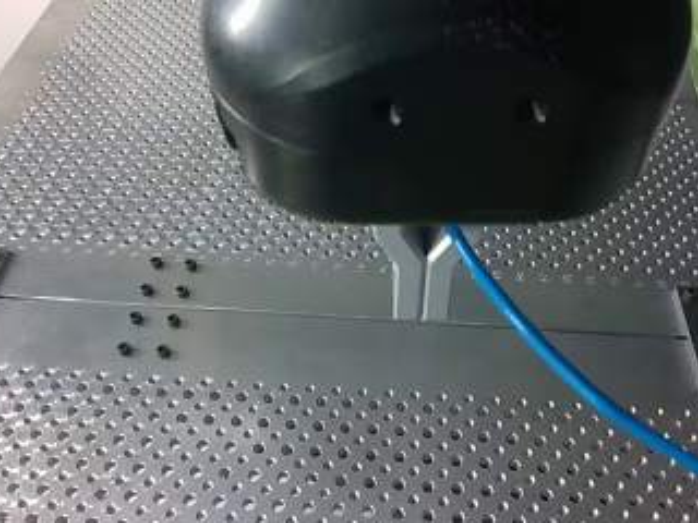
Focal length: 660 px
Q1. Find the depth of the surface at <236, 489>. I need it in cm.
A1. 44.9 centimetres.

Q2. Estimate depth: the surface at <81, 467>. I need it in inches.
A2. About 18.2 inches from the camera.

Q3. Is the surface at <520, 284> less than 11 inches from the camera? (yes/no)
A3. No.

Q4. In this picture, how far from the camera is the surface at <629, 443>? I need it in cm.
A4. The depth is 46.7 centimetres.

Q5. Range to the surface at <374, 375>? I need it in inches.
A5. Depth: 19.9 inches.

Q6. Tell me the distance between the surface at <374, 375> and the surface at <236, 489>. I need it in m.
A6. My estimate is 0.130 metres.

